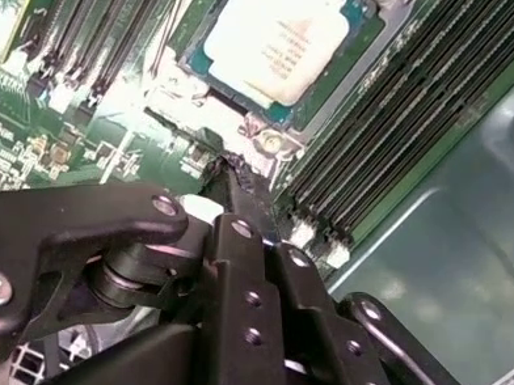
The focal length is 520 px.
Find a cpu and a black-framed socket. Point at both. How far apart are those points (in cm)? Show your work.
Cpu: pixel (283, 32), depth ≈ 19.2 cm
Black-framed socket: pixel (352, 68), depth ≈ 20.4 cm
Gap in the image plane ≈ 3.1 cm
Depth gap = 20.4 − 19.2 = 1.2 cm
Straight-line distance = √(gap in the image plane² + depth gap²) = √(3.1² + 1.2²) = 3.3 cm
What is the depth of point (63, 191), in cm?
10.4
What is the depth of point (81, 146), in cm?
22.9
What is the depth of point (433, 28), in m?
0.194
